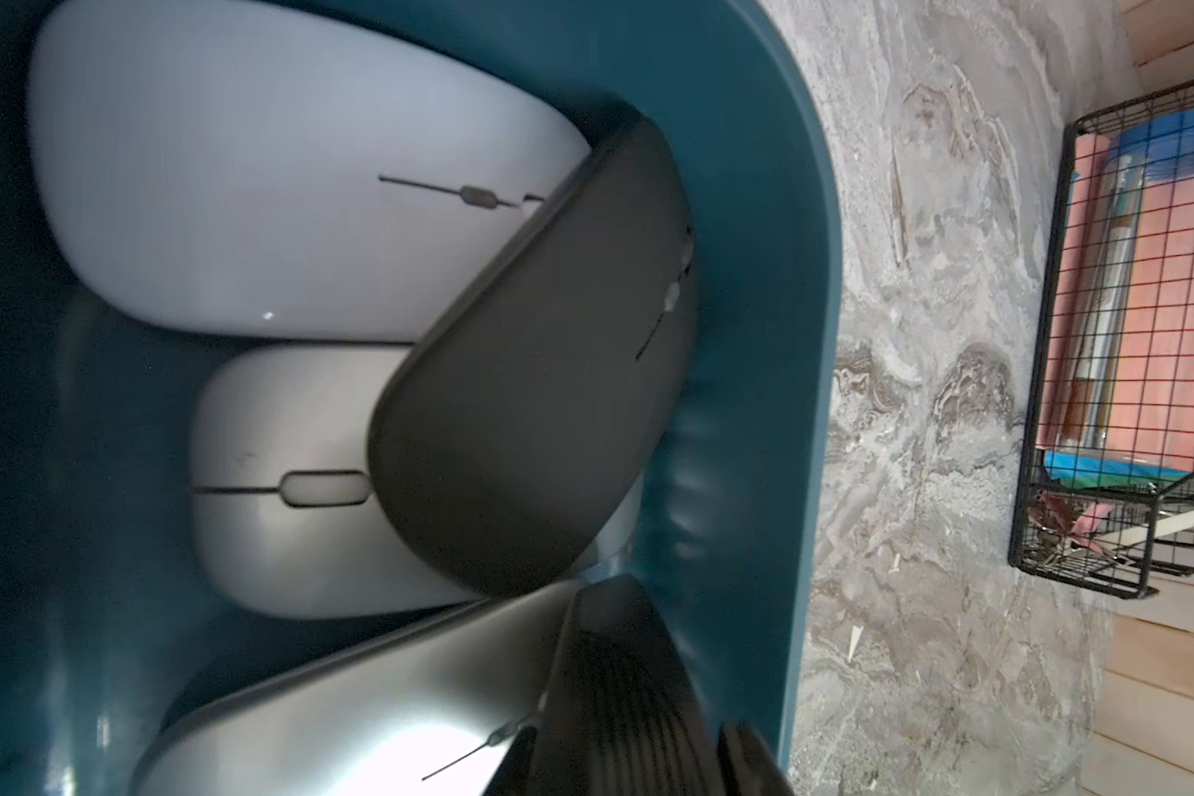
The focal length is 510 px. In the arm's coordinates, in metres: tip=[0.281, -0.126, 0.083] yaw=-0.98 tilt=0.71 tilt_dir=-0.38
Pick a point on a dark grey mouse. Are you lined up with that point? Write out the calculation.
Dark grey mouse: pixel (534, 384)
Spot straight below the gripper: (531, 646)
Gap right in the picture ≈ -0.013 m
Gap up in the picture ≈ 0.063 m
Picture right, in the arm's axes = (cos(yaw), sin(yaw)) = (cos(-0.98), sin(-0.98)) = (0.557, -0.830)
Picture up, in the arm's axes = (-sin(yaw), cos(yaw)) = (0.830, 0.557)
Move = gap right × picture right + gap up × picture up = -0.013 × (0.557, -0.830) + 0.063 × (0.830, 0.557) = (0.045, 0.046) m
Goal = tip + move = (0.281, -0.126) + (0.045, 0.046) = (0.326, -0.080) m
Length of the move = √(0.045² + 0.046²) = 0.064 m
Lined up (within 0.02 m)? 0.064 ≥ 0.02, so no
